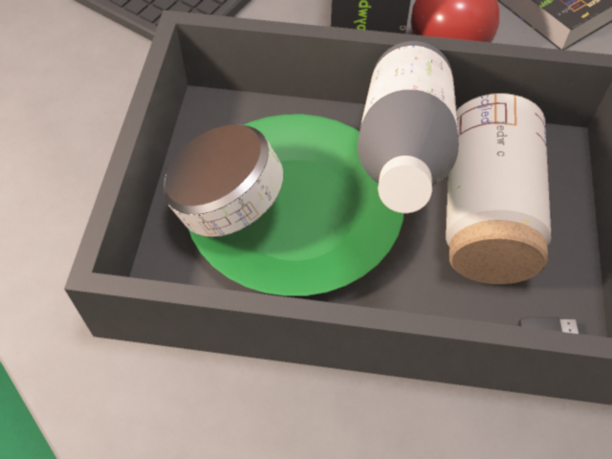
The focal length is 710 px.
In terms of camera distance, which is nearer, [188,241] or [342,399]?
[342,399]

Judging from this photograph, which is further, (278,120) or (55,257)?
(278,120)

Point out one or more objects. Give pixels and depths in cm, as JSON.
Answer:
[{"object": "plate", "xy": [310, 215], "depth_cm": 56.3}, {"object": "jar", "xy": [499, 191], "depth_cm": 49.2}]

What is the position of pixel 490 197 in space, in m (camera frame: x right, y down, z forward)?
(0.127, -0.022, 0.492)

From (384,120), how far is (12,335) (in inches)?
12.06

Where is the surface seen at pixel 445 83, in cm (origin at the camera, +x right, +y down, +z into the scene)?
(9.7, -10.2, 50.0)

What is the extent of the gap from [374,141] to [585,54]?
0.233m

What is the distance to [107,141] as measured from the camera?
611 mm

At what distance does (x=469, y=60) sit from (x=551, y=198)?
0.423ft

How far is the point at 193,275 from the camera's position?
0.538 metres

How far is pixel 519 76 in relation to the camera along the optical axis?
1.894ft

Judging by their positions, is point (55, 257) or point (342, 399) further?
point (55, 257)

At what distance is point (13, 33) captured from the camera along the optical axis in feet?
2.229

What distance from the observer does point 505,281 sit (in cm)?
52.5

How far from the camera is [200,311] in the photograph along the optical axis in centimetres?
45.1

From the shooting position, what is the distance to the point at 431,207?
572 mm

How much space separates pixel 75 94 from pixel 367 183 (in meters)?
0.278

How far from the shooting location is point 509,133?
0.519m
